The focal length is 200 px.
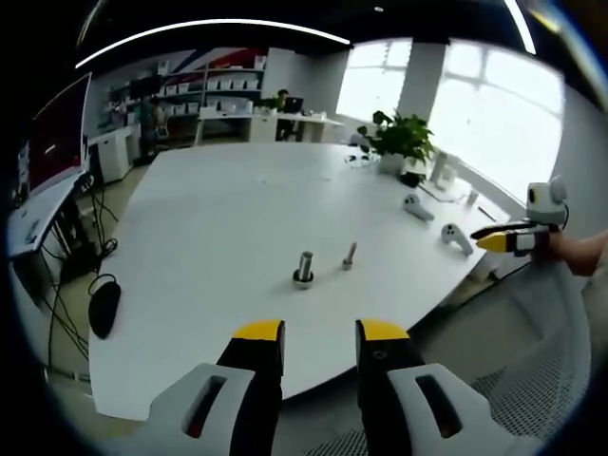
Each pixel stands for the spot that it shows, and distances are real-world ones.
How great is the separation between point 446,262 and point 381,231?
210mm

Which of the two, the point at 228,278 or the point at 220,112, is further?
the point at 220,112

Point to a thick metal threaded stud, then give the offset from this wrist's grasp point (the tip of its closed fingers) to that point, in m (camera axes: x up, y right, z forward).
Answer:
(304, 265), offset (-0.002, -0.017, 0.187)

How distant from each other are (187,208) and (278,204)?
0.26 m

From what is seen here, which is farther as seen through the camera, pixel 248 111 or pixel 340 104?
pixel 340 104

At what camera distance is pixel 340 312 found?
1.026 feet

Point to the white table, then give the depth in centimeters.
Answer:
(218, 228), 42.2 centimeters

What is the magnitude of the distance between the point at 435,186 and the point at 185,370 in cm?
133.2

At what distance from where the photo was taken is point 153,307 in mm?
232

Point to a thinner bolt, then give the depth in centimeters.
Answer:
(350, 256), 38.9 centimeters

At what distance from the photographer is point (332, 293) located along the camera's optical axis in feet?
1.12

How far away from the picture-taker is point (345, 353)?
0.25 metres

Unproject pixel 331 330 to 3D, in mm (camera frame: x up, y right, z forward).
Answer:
(-151, 22, 283)

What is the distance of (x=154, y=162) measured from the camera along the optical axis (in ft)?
2.28

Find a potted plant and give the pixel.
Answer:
[400,141]

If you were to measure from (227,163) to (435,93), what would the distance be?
9.394ft

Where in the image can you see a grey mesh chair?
[537, 351]

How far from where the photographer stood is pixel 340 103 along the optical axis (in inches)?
149.32

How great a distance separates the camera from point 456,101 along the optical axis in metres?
1.78

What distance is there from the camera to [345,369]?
23.3 cm

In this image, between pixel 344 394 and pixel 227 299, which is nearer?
pixel 344 394

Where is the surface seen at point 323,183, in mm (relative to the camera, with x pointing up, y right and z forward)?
(174, 24, 721)
